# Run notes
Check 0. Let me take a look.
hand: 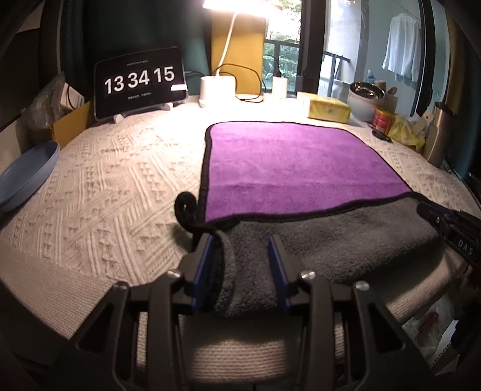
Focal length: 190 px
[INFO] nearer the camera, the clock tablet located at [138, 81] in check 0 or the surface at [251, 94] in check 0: The clock tablet located at [138, 81] in check 0
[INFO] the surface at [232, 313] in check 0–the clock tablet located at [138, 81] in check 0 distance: 20.0in
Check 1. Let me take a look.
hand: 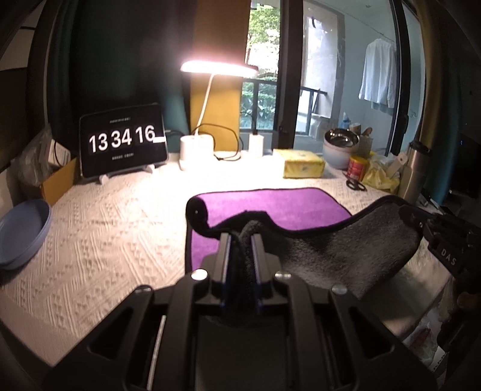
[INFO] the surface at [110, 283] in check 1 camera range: 6.4in
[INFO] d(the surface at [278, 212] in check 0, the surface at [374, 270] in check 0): 3.6in
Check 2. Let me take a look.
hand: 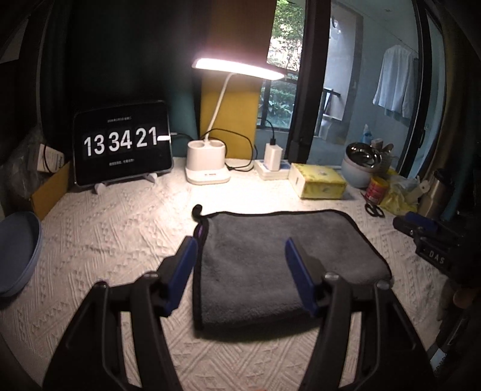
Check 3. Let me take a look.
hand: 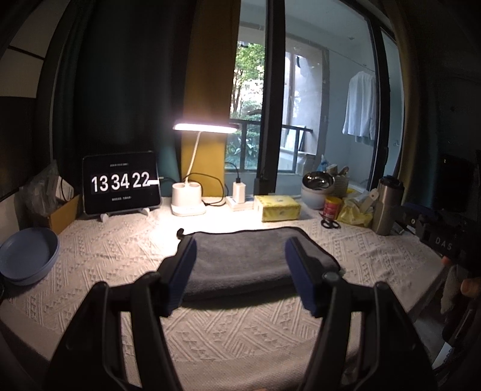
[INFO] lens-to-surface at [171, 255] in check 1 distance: 8.7in
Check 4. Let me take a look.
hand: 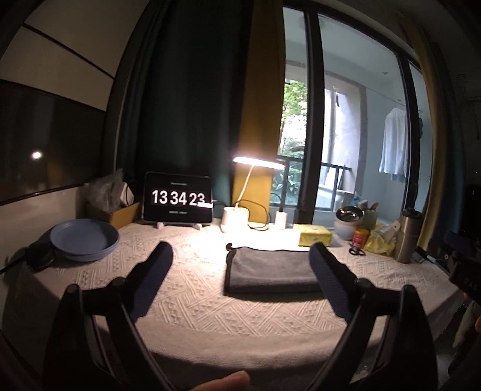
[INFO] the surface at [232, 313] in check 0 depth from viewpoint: 3.2in
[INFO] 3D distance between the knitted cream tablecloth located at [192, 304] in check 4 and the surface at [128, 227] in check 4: 14.8in
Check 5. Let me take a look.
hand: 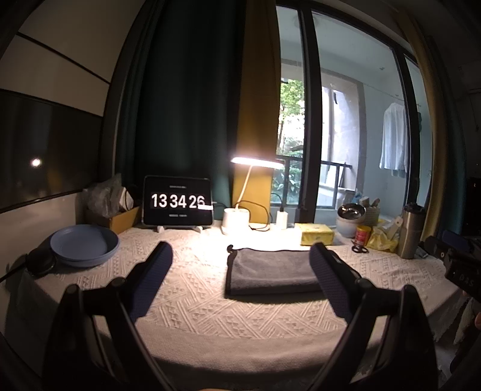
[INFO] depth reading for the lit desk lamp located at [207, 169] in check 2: 17.0in
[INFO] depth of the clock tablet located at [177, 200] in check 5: 24.2in
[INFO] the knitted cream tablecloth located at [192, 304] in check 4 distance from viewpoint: 10.3in
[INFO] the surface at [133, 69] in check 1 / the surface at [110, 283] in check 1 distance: 20.1in
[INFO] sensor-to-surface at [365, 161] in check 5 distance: 81.9in
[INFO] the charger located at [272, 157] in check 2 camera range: 16.9in
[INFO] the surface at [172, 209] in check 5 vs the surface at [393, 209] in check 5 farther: The surface at [393, 209] in check 5
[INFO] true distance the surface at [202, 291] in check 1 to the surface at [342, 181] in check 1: 19.3in
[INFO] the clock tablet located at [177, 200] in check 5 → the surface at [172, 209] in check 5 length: 1.5in
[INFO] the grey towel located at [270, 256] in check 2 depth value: 9.6in
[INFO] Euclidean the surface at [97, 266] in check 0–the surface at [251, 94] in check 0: 21.1in
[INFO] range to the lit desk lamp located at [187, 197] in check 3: 21.3in
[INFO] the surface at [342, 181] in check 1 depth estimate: 17.7in
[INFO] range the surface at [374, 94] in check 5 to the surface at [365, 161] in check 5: 40.9in
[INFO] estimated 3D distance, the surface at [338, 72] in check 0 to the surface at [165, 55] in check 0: 93.4in
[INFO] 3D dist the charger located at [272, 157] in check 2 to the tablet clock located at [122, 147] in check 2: 14.0in
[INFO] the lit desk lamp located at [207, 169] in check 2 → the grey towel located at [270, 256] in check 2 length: 10.5in
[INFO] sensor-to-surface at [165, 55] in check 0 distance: 14.3in
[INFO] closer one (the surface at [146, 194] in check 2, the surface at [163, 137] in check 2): The surface at [146, 194] in check 2
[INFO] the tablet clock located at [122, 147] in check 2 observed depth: 13.8in
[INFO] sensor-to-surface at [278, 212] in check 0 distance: 6.0in
